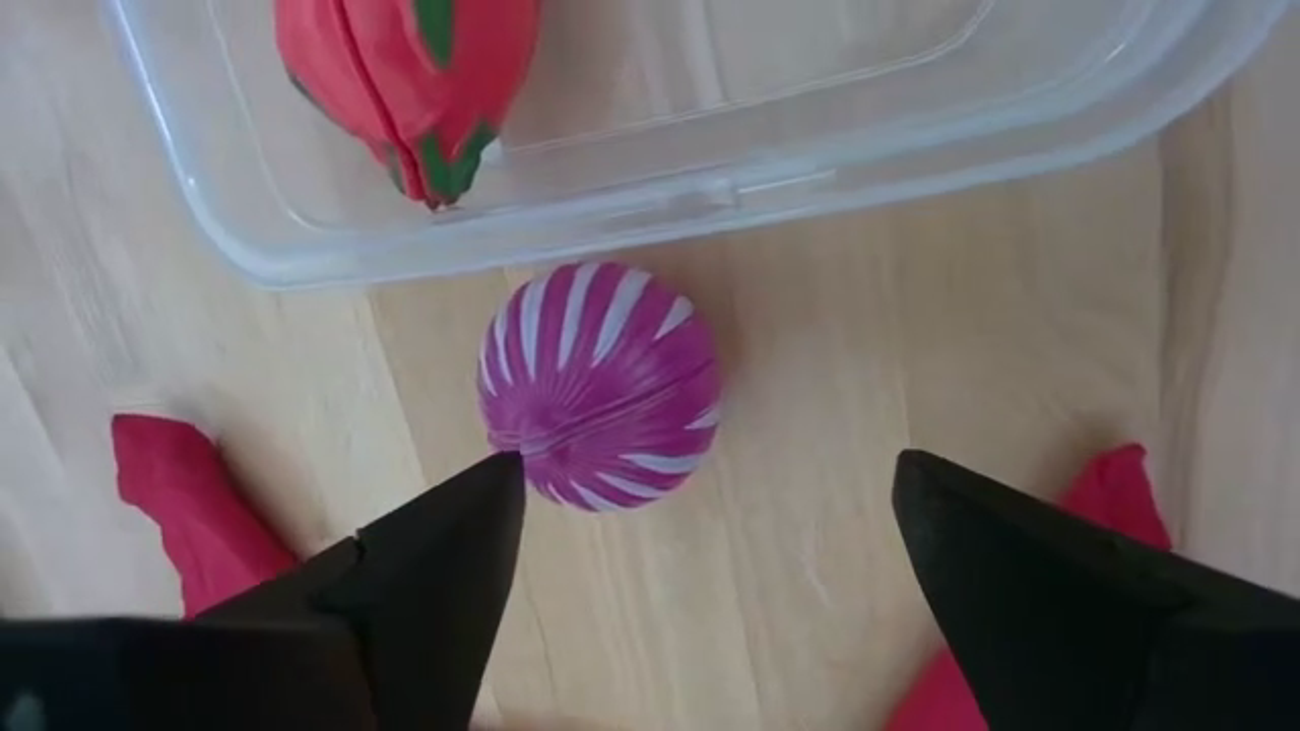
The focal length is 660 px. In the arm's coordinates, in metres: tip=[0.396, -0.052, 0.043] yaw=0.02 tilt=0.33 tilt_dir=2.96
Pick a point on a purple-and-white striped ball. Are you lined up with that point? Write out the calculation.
Purple-and-white striped ball: at (600, 386)
Where the gripper would land: (767, 396)
Gap right in the picture ≈ -0.025 m
Gap up in the picture ≈ 0.011 m
Picture right, in the arm's axes = (cos(yaw), sin(yaw)) = (cos(0.02), sin(0.02)) = (1.000, 0.020)
Picture up, in the arm's axes = (-sin(yaw), cos(yaw)) = (-0.020, 1.000)
Move = gap right * picture right + gap up * picture up = -0.025 * (1.000, 0.020) + 0.011 * (-0.020, 1.000) = (-0.025, 0.010) m
Goal = tip + move = (0.396, -0.052) + (-0.025, 0.010) = (0.371, -0.042) m
Distance to move = sqrt((-0.025)^2 + 0.010^2) = 0.027 m
Lined up (within 0.02 m)? 0.027 >= 0.02, so no
